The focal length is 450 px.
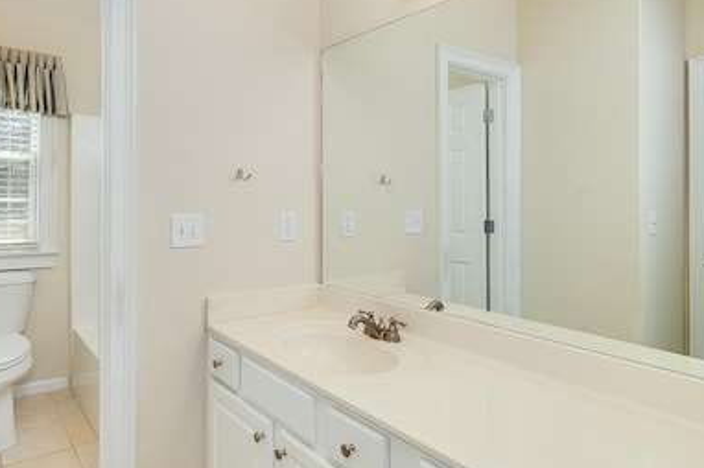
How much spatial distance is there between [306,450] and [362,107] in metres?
1.35

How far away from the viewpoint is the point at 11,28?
238 centimetres

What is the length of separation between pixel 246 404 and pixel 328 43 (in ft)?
5.00

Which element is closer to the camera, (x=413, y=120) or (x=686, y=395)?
(x=686, y=395)

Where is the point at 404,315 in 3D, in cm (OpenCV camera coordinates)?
(17, 29, 175)

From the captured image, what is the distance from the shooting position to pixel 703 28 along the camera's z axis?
46.8 inches

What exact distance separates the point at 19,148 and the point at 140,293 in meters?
1.98

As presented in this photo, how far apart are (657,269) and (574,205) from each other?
0.25 metres

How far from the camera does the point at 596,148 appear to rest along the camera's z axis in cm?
137

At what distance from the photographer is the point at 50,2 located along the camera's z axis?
2253 millimetres

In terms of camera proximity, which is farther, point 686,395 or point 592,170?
point 592,170

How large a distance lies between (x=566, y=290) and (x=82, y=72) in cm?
301

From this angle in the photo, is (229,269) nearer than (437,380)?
No

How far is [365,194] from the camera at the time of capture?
2003 mm

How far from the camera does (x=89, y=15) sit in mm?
2490

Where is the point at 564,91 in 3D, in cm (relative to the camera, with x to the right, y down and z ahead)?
(59, -42, 142)

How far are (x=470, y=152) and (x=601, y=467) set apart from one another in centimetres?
100

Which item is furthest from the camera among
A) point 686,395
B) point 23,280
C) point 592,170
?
point 23,280

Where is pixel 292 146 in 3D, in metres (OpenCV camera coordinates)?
(-0.28, -0.39, 1.94)

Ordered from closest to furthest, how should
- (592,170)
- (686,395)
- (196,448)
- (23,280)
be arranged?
(686,395), (592,170), (196,448), (23,280)

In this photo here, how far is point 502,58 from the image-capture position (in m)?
1.53

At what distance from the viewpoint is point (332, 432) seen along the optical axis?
3.86 ft

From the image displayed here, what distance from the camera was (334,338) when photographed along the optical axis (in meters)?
1.72
